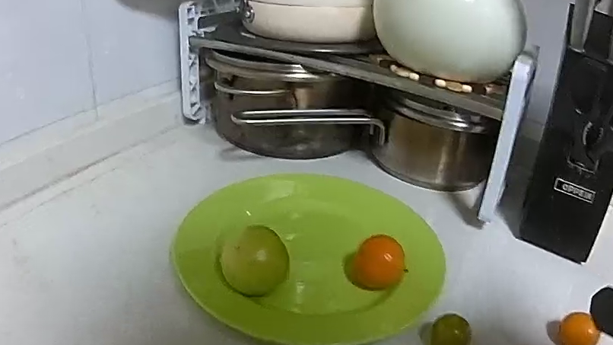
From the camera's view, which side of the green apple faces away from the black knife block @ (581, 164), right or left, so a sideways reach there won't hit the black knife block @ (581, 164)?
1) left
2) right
1) left
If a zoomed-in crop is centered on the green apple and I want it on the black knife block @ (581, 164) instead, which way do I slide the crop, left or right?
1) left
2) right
2) right
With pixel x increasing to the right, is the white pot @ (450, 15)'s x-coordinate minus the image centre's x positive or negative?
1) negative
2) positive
2) positive
